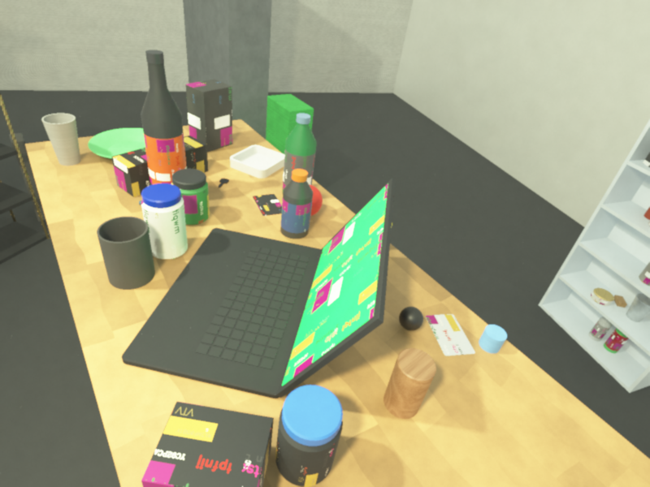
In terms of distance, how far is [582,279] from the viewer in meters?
1.980

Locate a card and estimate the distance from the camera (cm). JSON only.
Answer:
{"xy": [268, 204], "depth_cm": 94.8}

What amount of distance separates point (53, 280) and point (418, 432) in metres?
1.868

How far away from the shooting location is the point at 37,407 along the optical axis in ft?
4.563

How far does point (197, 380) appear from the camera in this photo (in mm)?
566

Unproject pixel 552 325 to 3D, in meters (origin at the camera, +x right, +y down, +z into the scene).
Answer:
(1.101, 0.398, 2.010)

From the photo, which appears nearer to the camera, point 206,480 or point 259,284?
point 206,480

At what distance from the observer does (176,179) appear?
2.620ft

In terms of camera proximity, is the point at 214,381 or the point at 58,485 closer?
the point at 214,381

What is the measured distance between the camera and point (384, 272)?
19.90 inches

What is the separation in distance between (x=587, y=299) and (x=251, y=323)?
1780mm

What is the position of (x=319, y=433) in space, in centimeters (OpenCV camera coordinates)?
(-0.5, 19.2, 42.2)

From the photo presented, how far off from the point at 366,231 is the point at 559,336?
173.3 centimetres

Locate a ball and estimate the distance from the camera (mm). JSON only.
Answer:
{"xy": [411, 318], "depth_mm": 667}

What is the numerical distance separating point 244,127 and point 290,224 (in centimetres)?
58.9

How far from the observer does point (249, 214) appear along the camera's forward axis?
2.982 ft

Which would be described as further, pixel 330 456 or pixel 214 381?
pixel 214 381

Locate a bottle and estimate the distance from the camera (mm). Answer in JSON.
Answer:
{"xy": [296, 206], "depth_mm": 810}

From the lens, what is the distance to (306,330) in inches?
23.78

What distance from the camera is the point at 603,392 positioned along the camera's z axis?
1725 millimetres
